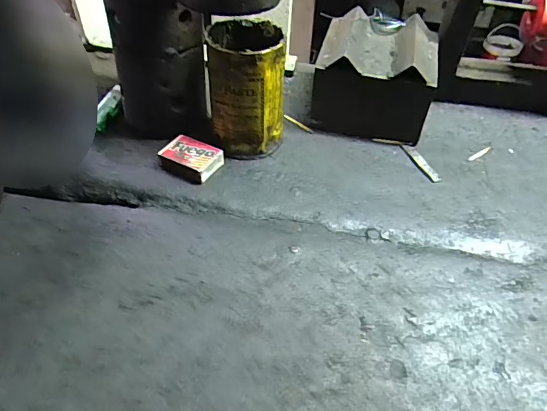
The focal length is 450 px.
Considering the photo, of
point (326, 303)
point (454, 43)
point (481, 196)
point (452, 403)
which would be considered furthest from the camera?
point (454, 43)

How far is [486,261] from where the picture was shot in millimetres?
375

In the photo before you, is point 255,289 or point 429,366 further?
point 255,289

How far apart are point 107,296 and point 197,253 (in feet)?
0.252

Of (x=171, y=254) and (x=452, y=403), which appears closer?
(x=452, y=403)

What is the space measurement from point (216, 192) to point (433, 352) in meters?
0.228

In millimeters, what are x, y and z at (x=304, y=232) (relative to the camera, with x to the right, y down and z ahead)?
(27, 23, 389)

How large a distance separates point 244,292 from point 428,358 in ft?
0.461

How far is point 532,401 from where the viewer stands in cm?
29.2

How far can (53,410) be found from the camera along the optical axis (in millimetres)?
286

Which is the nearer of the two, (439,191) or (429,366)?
(429,366)

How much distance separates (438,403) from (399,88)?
0.939 feet

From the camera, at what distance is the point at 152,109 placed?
45.7 cm

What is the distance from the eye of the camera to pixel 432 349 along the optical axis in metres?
0.317

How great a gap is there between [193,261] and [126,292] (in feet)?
0.186

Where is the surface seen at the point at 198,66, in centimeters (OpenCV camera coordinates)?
(-7.5, -13.9, 45.1)

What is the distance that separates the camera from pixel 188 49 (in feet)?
1.395

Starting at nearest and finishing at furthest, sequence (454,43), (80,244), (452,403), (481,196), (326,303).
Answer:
(452,403) → (326,303) → (80,244) → (481,196) → (454,43)

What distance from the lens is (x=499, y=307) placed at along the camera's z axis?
0.343 m

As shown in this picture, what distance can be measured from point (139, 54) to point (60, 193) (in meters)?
0.160

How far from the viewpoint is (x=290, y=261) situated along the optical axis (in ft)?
1.200

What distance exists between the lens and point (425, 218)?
40.5cm

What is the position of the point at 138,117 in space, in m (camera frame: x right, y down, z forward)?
(-0.140, -0.091, 0.468)
